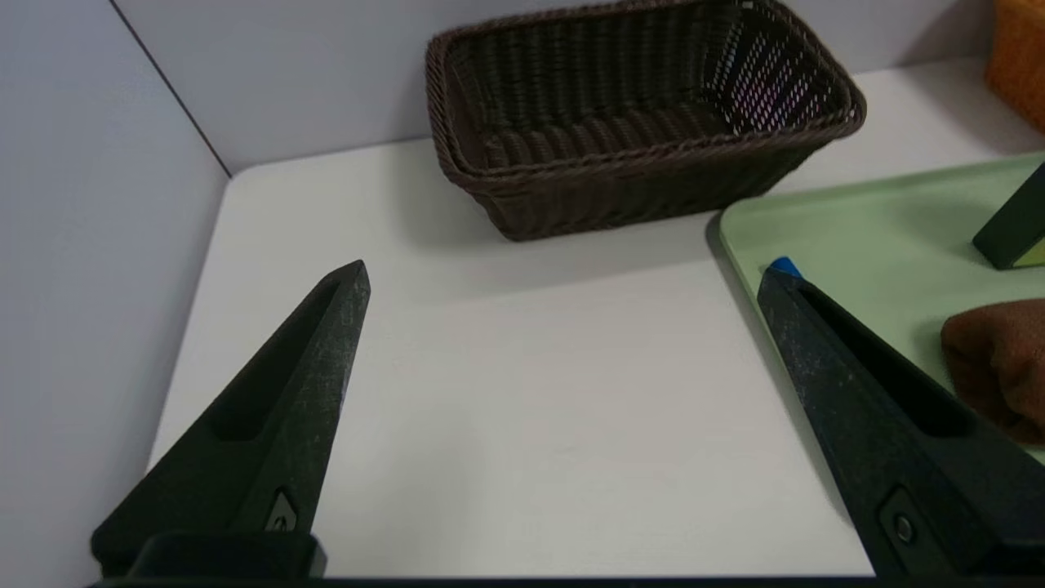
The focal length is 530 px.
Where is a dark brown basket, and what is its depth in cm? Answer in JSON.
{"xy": [625, 113], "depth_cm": 50.4}
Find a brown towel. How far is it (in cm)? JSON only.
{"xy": [992, 337], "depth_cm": 30.8}
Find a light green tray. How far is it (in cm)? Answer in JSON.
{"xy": [876, 238], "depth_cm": 40.7}
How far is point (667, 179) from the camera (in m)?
0.375
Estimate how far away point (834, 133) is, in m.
0.344
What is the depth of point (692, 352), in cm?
36.3
